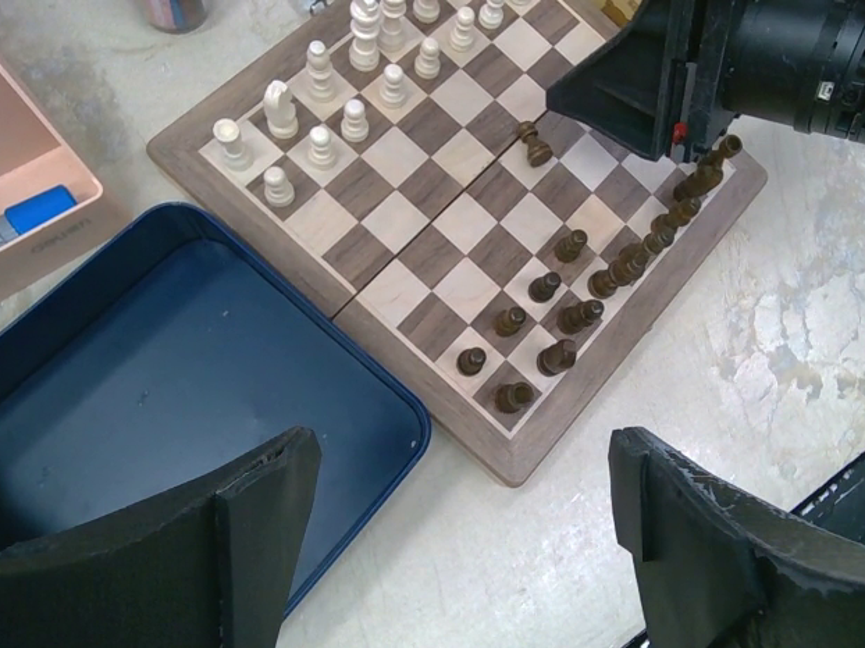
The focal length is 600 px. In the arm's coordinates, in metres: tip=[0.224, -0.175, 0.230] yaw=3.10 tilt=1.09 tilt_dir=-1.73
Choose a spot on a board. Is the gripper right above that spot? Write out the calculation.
Board: at (417, 230)
Spot straight below the gripper: (415, 465)
Offset right in the picture ≈ -0.002 m
Offset up in the picture ≈ 0.138 m
Picture right, in the arm's axes = (cos(yaw), sin(yaw)) = (cos(3.10), sin(3.10)) = (-0.999, 0.042)
Picture up, in the arm's axes = (-sin(yaw), cos(yaw)) = (-0.042, -0.999)
Move = offset right × picture right + offset up × picture up = -0.002 × (-0.999, 0.042) + 0.138 × (-0.042, -0.999) = (-0.004, -0.138) m
Goal = tip + move = (0.224, -0.175) + (-0.004, -0.138) = (0.220, -0.313) m
Distance to move = √((-0.004)² + (-0.138)²) = 0.138 m
Lined up (within 0.02 m)? 0.138 ≥ 0.02, so no
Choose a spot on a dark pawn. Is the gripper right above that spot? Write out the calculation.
Dark pawn: at (556, 358)
Spot straight below the gripper: (415, 465)
Offset right in the picture ≈ 0.078 m
Offset up in the picture ≈ 0.060 m
Picture right, in the arm's axes = (cos(yaw), sin(yaw)) = (cos(3.10), sin(3.10)) = (-0.999, 0.042)
Picture up, in the arm's axes = (-sin(yaw), cos(yaw)) = (-0.042, -0.999)
Move = offset right × picture right + offset up × picture up = 0.078 × (-0.999, 0.042) + 0.060 × (-0.042, -0.999) = (-0.080, -0.057) m
Goal = tip + move = (0.224, -0.175) + (-0.080, -0.057) = (0.144, -0.232) m
Distance to move = √((-0.080)² + (-0.057)²) = 0.098 m
Lined up (within 0.02 m)? 0.098 ≥ 0.02, so no
